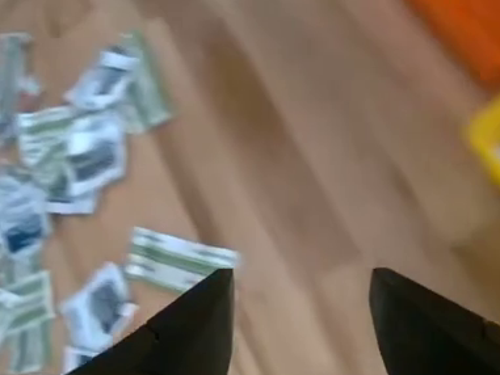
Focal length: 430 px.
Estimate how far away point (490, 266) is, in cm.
22.8
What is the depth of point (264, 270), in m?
0.26
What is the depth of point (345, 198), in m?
0.26
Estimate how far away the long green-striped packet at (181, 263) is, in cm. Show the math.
True span ≈ 3.3 cm
Opposite edges: (175, 290), (187, 241)
Apparent span = √((187 - 175)² + (290 - 241)²) = 50 px
Distance = focal length · true span / apparent span = 430 · 3.3 / 50 = 28.4 cm
